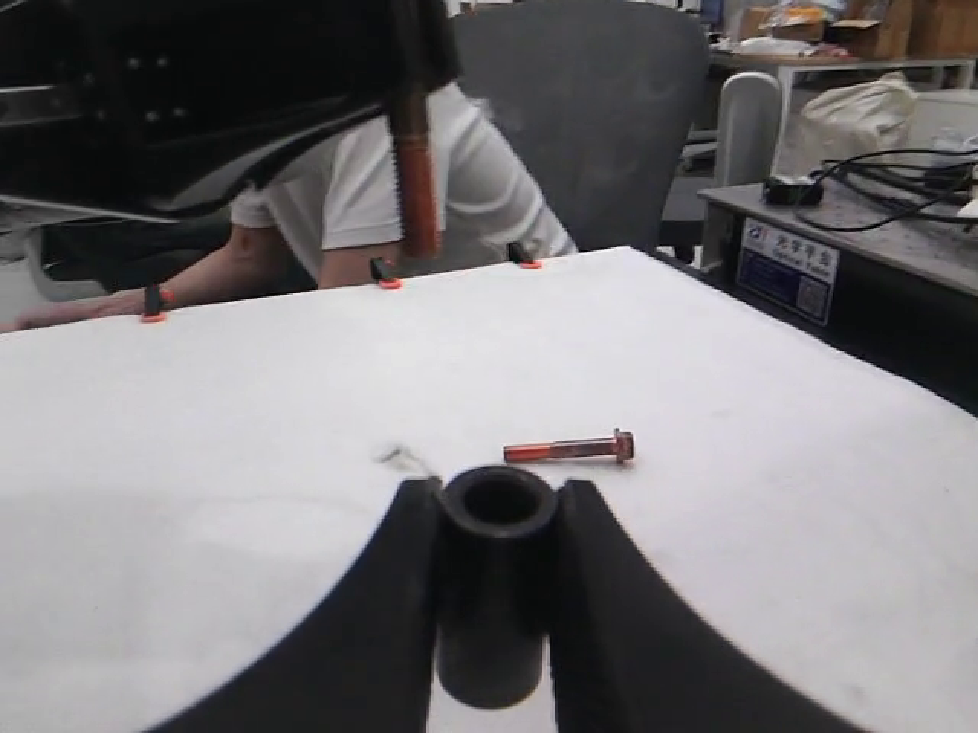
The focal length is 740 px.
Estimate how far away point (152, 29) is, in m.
0.168
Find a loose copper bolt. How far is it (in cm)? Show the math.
Position in the image: (569, 446)
Endpoints: (505, 445), (633, 445)
Apparent span = 633 - 505 = 128 px
Physical span ~ 7.2 cm
Depth = focal length * physical span / apparent span = 740 * 7.2 / 128 = 41.6 cm
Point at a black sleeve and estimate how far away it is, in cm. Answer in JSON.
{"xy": [492, 573], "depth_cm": 10.2}
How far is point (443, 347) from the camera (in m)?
0.558
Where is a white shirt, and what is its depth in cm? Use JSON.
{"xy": [353, 200], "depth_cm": 72.6}
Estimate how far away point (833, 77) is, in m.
3.218
